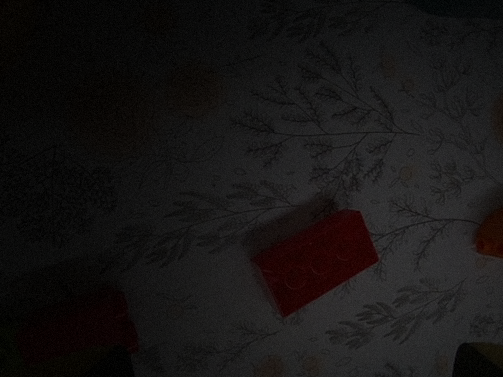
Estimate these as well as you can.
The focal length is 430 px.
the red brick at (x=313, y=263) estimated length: 6.4 cm
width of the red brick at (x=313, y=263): 3.5 cm
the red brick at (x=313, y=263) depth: 22.8 cm
